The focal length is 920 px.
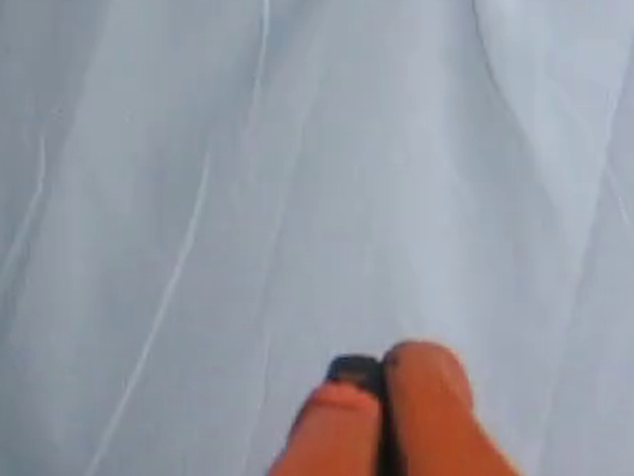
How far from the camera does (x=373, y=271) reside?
787mm

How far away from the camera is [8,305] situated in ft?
2.735

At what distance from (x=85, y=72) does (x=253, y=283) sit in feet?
0.816

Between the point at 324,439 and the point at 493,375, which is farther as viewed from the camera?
the point at 493,375

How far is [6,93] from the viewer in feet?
2.806

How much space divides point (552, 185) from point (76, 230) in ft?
1.369

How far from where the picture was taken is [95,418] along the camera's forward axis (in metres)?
0.812

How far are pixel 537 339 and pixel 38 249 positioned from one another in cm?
43.8

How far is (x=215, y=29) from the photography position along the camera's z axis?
84.6 cm

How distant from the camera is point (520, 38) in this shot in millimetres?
808

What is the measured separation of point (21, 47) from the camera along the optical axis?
85.7 cm

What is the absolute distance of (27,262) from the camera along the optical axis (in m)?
0.836

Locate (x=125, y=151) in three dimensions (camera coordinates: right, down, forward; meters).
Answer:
(-0.171, -0.078, 0.840)

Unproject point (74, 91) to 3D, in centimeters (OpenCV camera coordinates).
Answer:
(-21.8, -13.3, 84.8)

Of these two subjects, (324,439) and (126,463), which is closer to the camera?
(324,439)

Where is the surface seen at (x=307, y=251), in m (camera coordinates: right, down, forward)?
(-0.008, 0.011, 0.798)

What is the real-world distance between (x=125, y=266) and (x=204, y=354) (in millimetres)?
106

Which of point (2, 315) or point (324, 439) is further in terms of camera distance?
point (2, 315)

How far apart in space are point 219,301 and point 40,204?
0.187 m

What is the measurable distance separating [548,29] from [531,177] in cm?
13.8

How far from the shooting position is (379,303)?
78.2 centimetres
